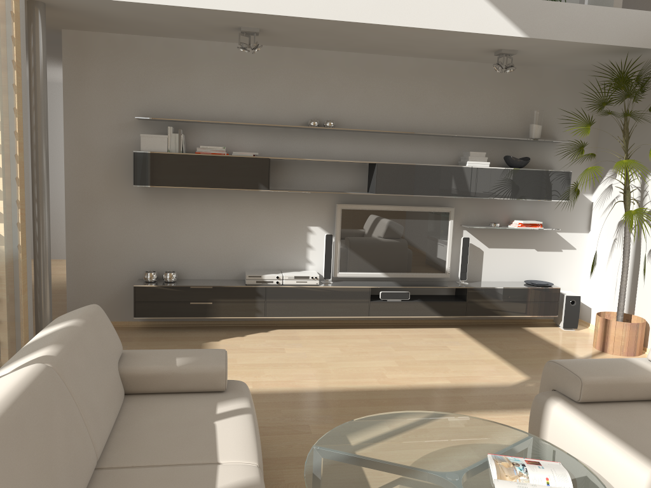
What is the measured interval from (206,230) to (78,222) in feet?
3.83

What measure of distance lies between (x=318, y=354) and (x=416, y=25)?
2.80 meters

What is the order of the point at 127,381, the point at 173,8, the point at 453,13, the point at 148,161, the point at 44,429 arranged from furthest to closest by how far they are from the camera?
1. the point at 148,161
2. the point at 453,13
3. the point at 173,8
4. the point at 127,381
5. the point at 44,429

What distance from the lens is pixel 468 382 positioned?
431 centimetres

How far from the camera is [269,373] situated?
4.33 metres

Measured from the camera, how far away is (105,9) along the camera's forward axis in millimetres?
4280

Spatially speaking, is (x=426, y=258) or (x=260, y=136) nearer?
(x=260, y=136)

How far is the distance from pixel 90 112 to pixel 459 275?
389 centimetres

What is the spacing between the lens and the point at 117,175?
522 cm

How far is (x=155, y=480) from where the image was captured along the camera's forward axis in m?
2.04

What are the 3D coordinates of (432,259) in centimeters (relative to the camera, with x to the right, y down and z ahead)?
(110, 16, 577)

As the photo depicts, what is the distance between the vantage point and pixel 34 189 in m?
4.28

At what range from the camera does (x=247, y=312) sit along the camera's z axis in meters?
5.30

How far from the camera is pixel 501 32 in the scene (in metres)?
4.54

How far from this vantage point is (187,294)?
204 inches

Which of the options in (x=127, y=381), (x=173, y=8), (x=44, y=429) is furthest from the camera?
(x=173, y=8)

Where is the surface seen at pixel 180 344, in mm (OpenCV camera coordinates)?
(-1268, 878, 4941)

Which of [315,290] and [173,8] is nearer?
[173,8]

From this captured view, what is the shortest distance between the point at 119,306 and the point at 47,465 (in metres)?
3.86

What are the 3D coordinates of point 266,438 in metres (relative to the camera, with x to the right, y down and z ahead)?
(-0.35, 1.13, 3.28)

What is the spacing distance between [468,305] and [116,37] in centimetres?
419

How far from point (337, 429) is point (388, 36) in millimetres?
3393

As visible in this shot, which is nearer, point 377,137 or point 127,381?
point 127,381
